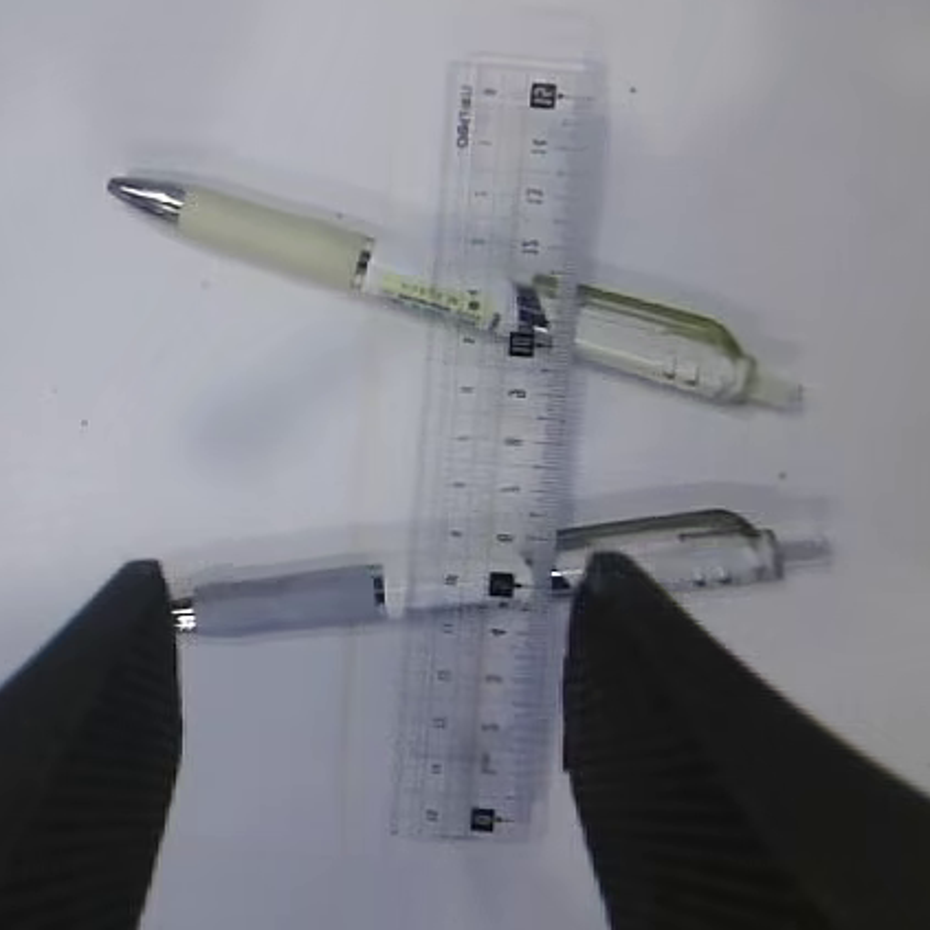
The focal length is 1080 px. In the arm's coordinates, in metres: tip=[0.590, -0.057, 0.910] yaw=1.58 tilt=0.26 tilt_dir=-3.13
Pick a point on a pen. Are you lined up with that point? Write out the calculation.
Pen: at (678, 348)
Spot straight below the gripper: (357, 387)
Offset right in the picture ≈ 0.066 m
Offset up in the picture ≈ 0.009 m
Picture right, in the arm's axes = (cos(yaw), sin(yaw)) = (cos(1.58), sin(1.58)) = (-0.009, 1.000)
Picture up, in the arm's axes = (-sin(yaw), cos(yaw)) = (-1.000, -0.009)
Move = offset right * picture right + offset up * picture up = 0.066 * (-0.009, 1.000) + 0.009 * (-1.000, -0.009) = (-0.010, 0.066) m
New position = tip + move = (0.590, -0.057) + (-0.010, 0.066) = (0.580, 0.009) m
Distance to move = sqrt((-0.010)^2 + 0.066^2) = 0.067 m
Lined up (within 0.02 m)? 0.067 >= 0.02, so no
